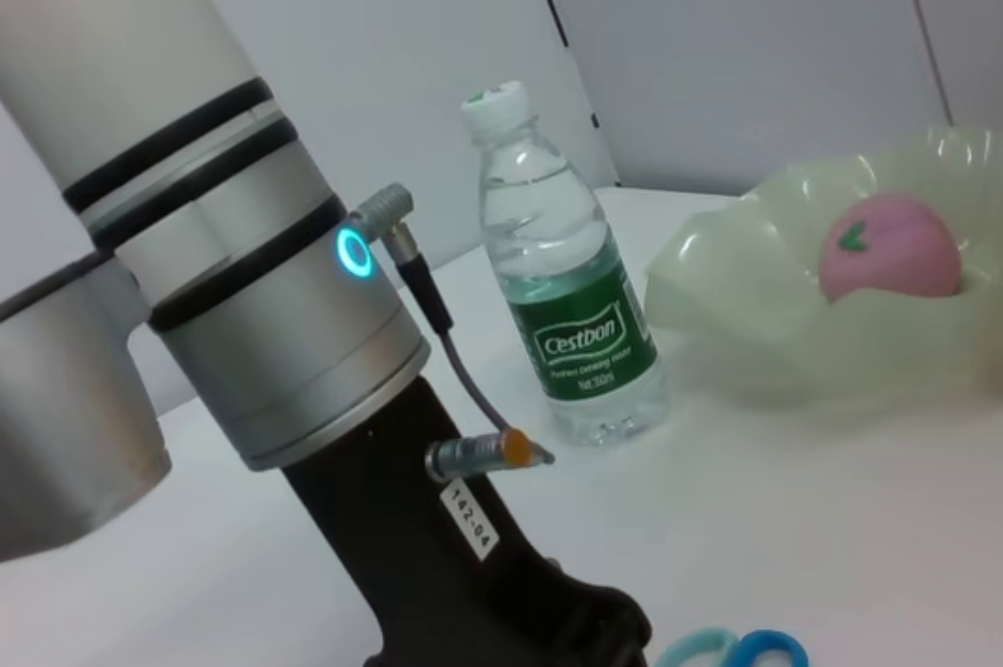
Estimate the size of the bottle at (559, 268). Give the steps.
Physical size ≈ 17.8 cm
Opposite edges: (488, 90), (626, 435)
Size in the image = sqrt((626 - 488)^2 + (435 - 90)^2) = 372 px
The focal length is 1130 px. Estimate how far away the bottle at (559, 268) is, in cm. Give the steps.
Depth = focal length * physical size / size in the image = 1130 * 17.8 / 372 = 54.1 cm
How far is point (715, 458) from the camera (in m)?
0.501
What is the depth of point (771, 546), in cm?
42.7
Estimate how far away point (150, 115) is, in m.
0.290
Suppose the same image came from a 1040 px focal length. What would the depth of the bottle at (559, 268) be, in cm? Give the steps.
Depth = focal length * physical size / size in the image = 1040 * 17.8 / 372 = 49.8 cm
